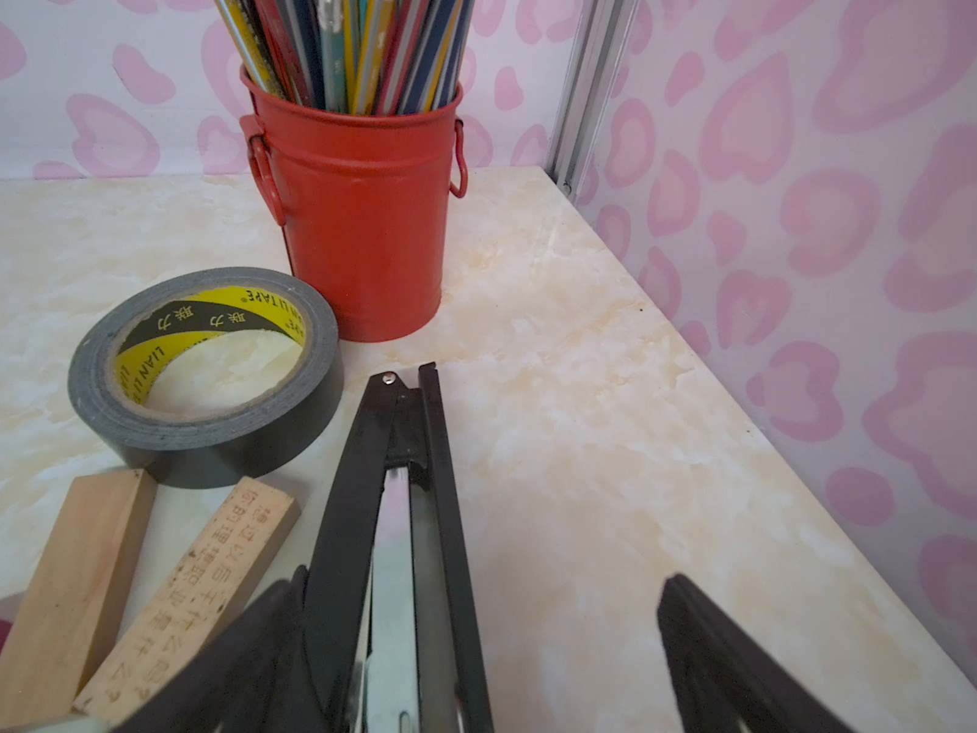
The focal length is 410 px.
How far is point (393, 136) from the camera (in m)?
0.169
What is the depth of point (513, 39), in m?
0.366
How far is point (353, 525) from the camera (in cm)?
15.3
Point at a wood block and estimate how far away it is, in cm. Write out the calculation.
Location: (65, 630)
Opposite edges: (27, 589), (118, 626)
Apparent size = sqrt((118 - 27)**2 + (626 - 589)**2) = 98 px
Actual size ~ 3.2 cm
Distance = focal length * actual size / apparent size = 410 * 3.2 / 98 = 13.4 cm
